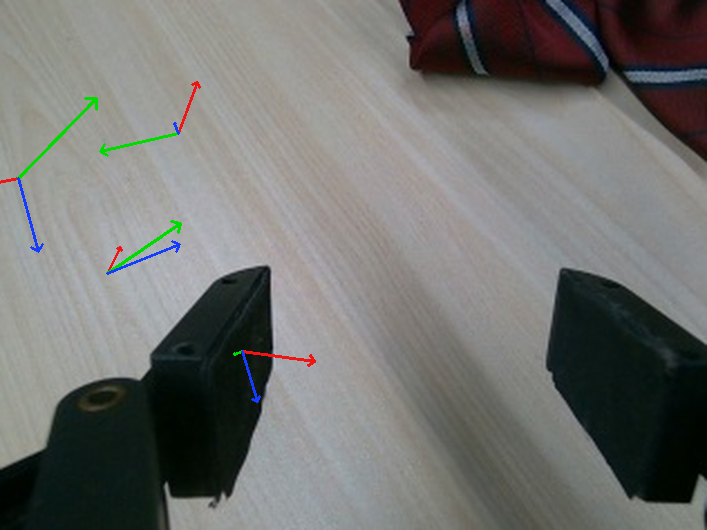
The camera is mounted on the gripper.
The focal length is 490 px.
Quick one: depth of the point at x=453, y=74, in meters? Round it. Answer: 0.18 m
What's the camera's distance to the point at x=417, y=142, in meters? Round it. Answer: 0.18 m
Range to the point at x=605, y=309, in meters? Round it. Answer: 0.08 m
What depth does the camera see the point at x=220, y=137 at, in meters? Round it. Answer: 0.19 m
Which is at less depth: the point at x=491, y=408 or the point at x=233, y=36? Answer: The point at x=491, y=408
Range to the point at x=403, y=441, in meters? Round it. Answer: 0.15 m
